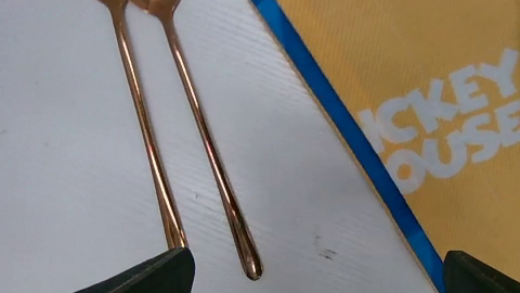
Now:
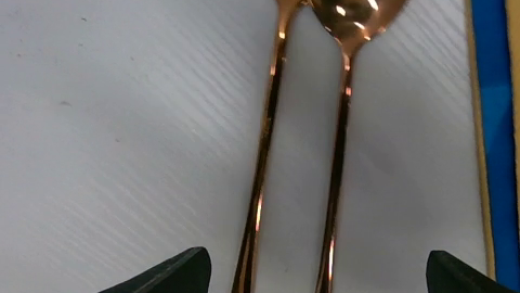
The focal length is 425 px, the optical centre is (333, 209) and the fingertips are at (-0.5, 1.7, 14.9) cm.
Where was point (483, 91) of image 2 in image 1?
[259, 7]
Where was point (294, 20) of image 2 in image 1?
[124, 15]
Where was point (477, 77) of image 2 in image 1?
[251, 0]
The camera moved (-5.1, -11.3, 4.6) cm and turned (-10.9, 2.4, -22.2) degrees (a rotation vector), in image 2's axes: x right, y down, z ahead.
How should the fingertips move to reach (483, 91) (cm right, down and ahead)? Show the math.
In image 1: (259, 7)
Lens distortion: small
Without the rotation = (259, 7) rotated by (10.9, -2.4, 22.2) degrees = (340, -122)
Parallax in y = -122 − 91 = -213 px
Pixels from centre = -122 − 209 = -331 px
Depth = (focal length × move down − pixels from centre × move ahead) ÷ parallax = (425 × (-11.3) − (-331) × 4.6) ÷ (-213) = (-4802.5 − (-1522.6)) ÷ (-213) = -3279.9 ÷ (-213) = 15.4 cm
Right of the camera = (x − centre x) × depth ÷ focal length = (483 − 333) × 15.4 ÷ 425 = 5.4 cm
Down from the camera = (y − centre y) × depth ÷ focal length = (91 − 209) × 15.4 ÷ 425 = -4.3 cm
Offset = (right, down, depth) − fingertips = (5.4, -4.3, 15.4) − (-0.5, 1.7, 14.9) = (5.9, -6.0, 0.5) cm
Would the fingertips close on that exact spot? no
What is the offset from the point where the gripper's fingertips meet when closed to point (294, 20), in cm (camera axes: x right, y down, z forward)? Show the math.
In image 1: (124, 15)
Lens distortion: small
Without the rotation = (124, 15) rotated by (10.9, -2.4, 22.2) degrees = (192, -180)
Parallax in y = -180 − 20 = -200 px
Pixels from centre = -180 − 209 = -389 px
Depth = (focal length × move down − pixels from centre × move ahead) ÷ parallax = (425 × (-11.3) − (-389) × 4.6) ÷ (-200) = (-4802.5 − (-1789.4)) ÷ (-200) = -3013.1 ÷ (-200) = 15.1 cm
Right of the camera = (x − centre x) × depth ÷ focal length = (294 − 333) × 15.1 ÷ 425 = -1.4 cm
Down from the camera = (y − centre y) × depth ÷ focal length = (20 − 209) × 15.1 ÷ 425 = -6.7 cm
Offset = (right, down, depth) − fingertips = (-1.4, -6.7, 15.1) − (-0.5, 1.7, 14.9) = (-0.9, -8.4, 0.2) cm
Would the fingertips close on that exact spot? no
